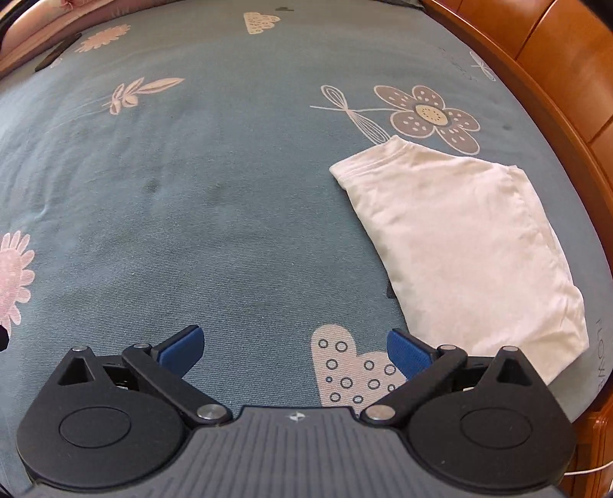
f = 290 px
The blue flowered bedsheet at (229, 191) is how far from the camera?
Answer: 233 millimetres
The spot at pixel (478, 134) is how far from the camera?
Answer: 309 millimetres
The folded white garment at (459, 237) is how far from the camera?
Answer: 218 millimetres
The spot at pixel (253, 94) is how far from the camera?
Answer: 291 millimetres
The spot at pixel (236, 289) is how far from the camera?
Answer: 202 millimetres
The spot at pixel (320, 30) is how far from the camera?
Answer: 394 millimetres
